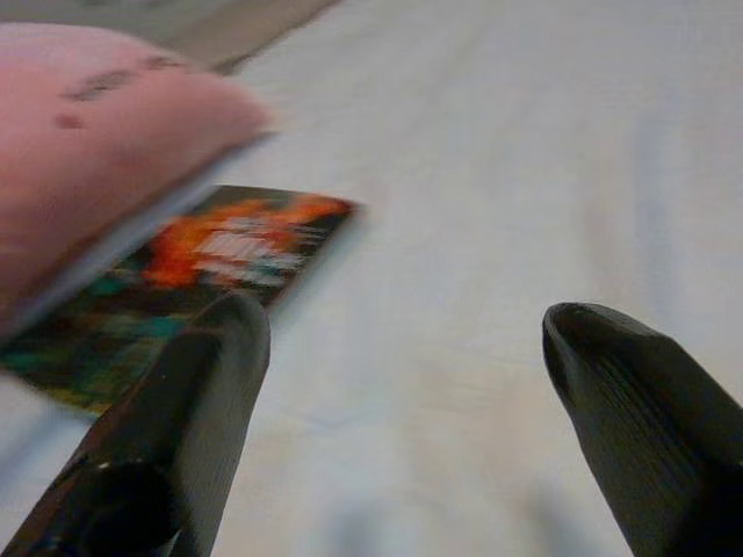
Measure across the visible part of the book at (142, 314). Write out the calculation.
True size ≈ 20.6 cm
Endpoints: (34, 386), (322, 196)
Size in pixels = √((322 - 34)² + (386 - 196)²) = 345 px
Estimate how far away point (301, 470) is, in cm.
20.5
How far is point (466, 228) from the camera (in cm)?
31.3
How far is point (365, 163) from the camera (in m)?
0.399
